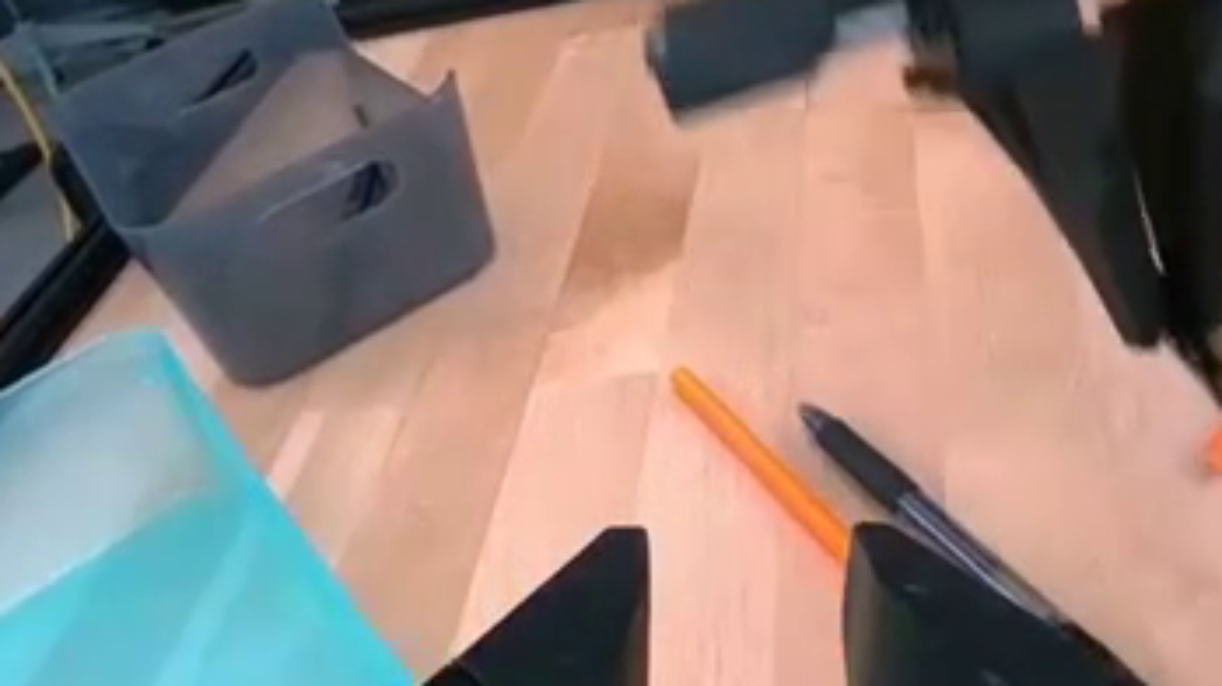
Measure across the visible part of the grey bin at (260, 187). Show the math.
Physical span ≈ 13.1 cm
Opposite edges: (137, 256), (454, 84)
Apparent span = √((454 - 137)² + (256 - 84)²) = 361 px
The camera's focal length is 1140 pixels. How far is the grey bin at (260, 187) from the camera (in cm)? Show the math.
Distance = focal length · physical span / apparent span = 1140 · 13.1 / 361 = 41.4 cm
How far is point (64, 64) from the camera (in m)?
3.488
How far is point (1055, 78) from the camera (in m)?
0.217
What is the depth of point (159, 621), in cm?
36.6
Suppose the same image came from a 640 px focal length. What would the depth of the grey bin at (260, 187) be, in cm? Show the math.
Distance = focal length · physical span / apparent span = 640 · 13.1 / 361 = 23.2 cm
